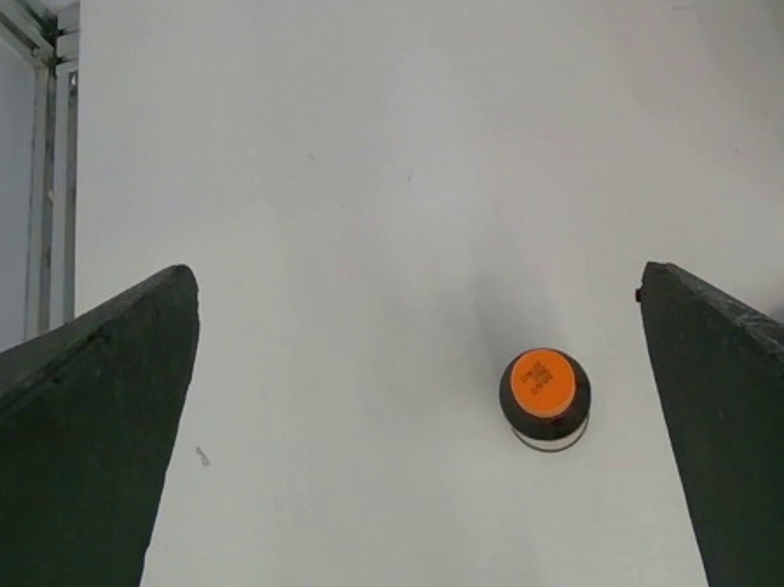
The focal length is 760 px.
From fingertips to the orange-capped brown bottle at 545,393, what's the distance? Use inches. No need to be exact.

8

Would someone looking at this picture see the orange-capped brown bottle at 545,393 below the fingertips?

yes

